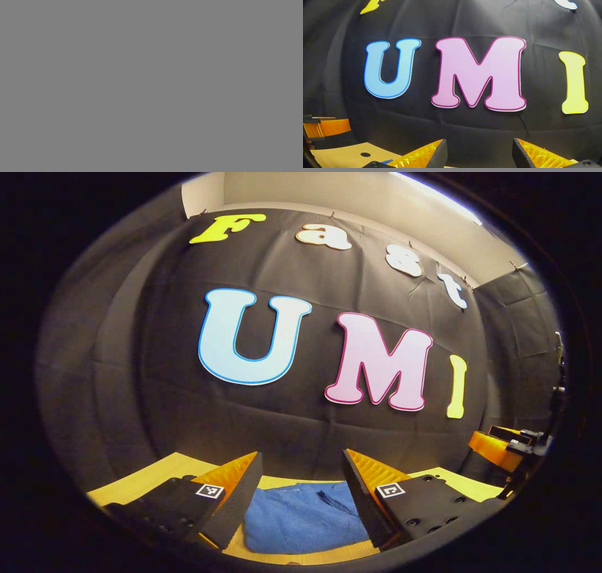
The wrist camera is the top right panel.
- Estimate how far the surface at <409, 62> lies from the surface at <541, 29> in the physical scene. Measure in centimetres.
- I get 65.5cm.
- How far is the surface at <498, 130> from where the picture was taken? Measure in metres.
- Roughly 0.477m.
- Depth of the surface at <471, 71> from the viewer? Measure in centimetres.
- It's roughly 51.8cm from the lens.
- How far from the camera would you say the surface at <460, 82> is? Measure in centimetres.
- It's about 52.1cm away.
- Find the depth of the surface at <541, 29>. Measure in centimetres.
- Looks like 49.6cm.
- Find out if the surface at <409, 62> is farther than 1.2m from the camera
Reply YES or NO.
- NO
